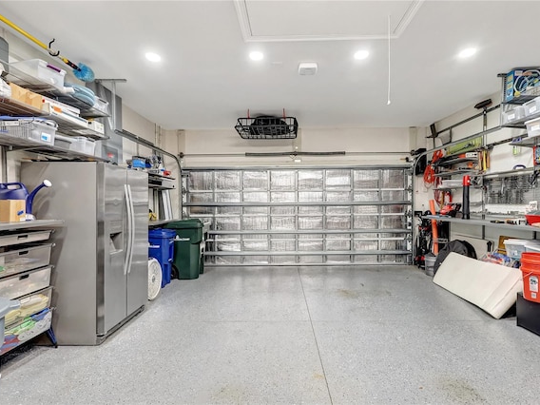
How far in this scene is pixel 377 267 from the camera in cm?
535

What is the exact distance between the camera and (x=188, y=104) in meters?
4.29

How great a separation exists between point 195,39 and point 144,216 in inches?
80.5

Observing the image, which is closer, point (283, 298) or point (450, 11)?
point (450, 11)

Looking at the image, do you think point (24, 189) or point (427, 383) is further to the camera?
point (24, 189)

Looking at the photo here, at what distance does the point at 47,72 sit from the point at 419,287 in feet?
16.9

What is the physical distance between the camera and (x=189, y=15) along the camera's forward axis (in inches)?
87.6

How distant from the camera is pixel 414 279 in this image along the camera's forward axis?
448 cm

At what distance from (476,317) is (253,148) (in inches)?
184

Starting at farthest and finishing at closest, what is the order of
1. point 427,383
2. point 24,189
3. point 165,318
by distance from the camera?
1. point 165,318
2. point 24,189
3. point 427,383

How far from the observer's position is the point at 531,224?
2.73 m

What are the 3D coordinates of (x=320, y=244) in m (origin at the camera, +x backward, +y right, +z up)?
(-5.68, 1.11, -0.92)

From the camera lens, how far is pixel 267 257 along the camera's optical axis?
5.74 meters

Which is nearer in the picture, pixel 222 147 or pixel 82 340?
pixel 82 340

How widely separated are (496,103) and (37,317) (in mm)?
5990

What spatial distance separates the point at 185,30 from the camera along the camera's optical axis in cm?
243

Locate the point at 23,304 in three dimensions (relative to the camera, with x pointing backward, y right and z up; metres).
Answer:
(-2.20, -1.96, -0.81)

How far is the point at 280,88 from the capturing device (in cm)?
364

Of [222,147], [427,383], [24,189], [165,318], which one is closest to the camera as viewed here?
[427,383]

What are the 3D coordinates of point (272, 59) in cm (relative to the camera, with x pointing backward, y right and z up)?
(-287, 3, 155)

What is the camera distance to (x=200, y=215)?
584 cm

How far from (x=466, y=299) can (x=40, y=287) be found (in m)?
4.72

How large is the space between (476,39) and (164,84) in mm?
3544
